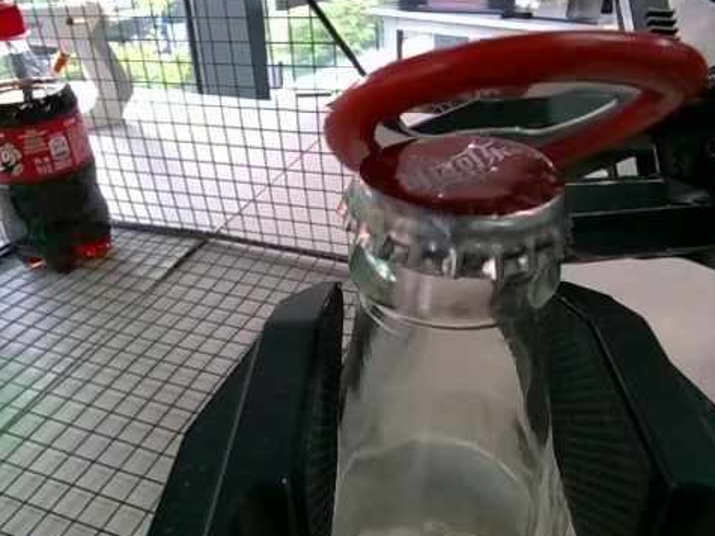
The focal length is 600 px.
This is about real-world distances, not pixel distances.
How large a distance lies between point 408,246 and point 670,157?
0.106 m

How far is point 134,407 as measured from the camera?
0.910 ft

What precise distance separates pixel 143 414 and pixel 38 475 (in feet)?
0.151

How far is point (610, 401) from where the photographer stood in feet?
0.222

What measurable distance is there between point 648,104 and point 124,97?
62.6cm

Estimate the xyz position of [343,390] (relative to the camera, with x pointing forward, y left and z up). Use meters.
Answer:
(0.097, 0.002, -0.020)

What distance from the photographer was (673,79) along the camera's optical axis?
0.069m

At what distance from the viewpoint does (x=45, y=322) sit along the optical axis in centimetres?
33.6

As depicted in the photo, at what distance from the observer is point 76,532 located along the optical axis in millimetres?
223

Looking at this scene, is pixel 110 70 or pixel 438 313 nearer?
pixel 438 313

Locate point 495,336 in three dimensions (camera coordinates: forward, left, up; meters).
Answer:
(0.080, -0.019, -0.009)

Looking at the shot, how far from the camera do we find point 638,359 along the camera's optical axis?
70mm

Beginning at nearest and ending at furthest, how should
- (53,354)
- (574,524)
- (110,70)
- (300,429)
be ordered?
(300,429) < (574,524) < (53,354) < (110,70)

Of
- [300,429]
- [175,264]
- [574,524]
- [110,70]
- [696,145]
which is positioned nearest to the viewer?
[300,429]

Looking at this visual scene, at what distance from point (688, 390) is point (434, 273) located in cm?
3.2

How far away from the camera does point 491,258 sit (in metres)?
0.073

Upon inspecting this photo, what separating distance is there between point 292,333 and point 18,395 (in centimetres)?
25.7

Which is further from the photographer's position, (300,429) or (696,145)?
(696,145)

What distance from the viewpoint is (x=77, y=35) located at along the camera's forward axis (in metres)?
0.566

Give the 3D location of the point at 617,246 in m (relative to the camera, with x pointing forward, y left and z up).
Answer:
(0.138, -0.061, 0.005)

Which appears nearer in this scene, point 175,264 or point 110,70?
point 175,264

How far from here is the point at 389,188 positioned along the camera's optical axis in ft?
0.251

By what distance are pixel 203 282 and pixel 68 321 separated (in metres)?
0.077
